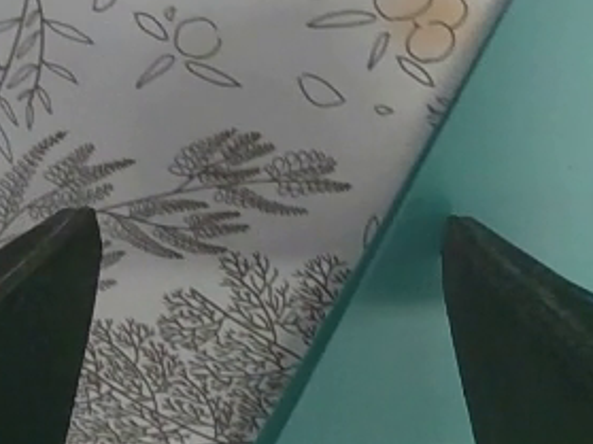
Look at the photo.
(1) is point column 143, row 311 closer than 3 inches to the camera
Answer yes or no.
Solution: No.
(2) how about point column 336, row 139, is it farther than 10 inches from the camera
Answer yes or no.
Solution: No.
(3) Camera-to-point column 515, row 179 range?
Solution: That's 6.3 inches.
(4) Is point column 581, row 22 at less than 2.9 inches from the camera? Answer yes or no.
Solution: No.
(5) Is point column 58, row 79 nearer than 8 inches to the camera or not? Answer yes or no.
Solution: Yes.
